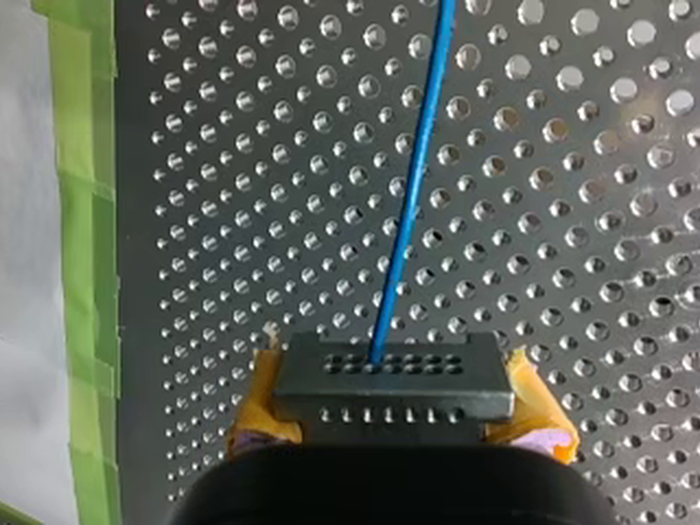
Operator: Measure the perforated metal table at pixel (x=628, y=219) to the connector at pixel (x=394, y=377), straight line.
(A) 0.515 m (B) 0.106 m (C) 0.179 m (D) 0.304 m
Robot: C
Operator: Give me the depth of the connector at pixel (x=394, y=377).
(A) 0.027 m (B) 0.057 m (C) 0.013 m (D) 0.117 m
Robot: D
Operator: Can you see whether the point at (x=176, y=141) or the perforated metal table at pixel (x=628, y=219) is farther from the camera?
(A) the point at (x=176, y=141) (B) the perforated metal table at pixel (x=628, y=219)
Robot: A
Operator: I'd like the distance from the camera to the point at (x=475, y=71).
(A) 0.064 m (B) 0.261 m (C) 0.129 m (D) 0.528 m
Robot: B
